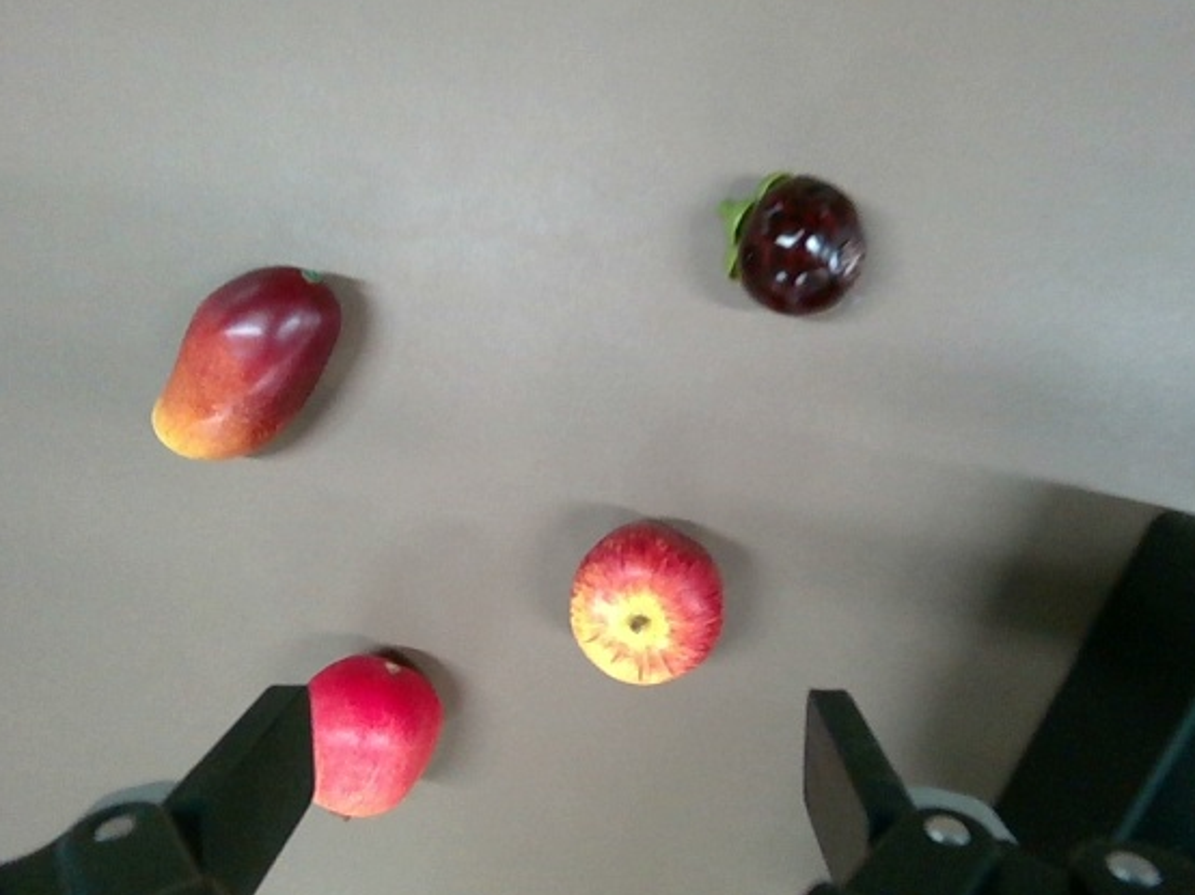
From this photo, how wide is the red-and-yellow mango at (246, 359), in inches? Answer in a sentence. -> The estimated width of the red-and-yellow mango at (246, 359) is 2.6 inches.
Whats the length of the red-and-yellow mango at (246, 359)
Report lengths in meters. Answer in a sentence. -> The longest measurement of the red-and-yellow mango at (246, 359) is around 0.109 meters.
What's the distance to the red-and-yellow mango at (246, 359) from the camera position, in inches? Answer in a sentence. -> Along the camera's viewing axis, the red-and-yellow mango at (246, 359) is 15.8 inches out.
